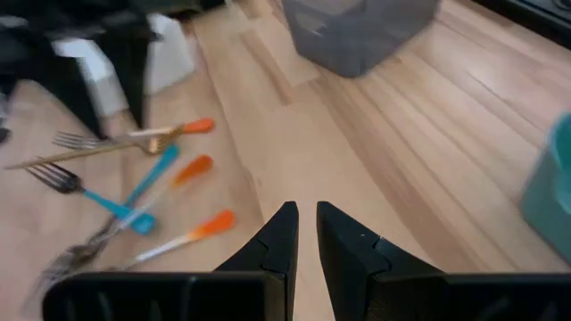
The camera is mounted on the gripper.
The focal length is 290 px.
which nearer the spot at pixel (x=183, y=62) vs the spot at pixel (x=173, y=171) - The spot at pixel (x=173, y=171)
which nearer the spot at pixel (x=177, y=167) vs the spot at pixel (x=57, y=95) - The spot at pixel (x=57, y=95)
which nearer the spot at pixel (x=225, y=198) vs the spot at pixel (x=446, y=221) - The spot at pixel (x=446, y=221)
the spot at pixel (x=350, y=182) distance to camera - 276mm
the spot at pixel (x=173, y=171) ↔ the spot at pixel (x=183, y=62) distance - 178mm
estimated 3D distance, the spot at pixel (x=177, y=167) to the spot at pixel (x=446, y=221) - 274mm
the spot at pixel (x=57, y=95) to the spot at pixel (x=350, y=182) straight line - 252mm
